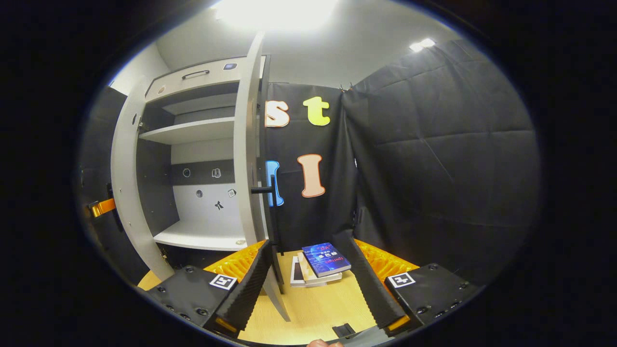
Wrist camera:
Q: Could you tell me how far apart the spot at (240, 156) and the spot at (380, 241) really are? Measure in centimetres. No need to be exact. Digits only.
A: 98
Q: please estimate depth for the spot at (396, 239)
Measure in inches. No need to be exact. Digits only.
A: 27
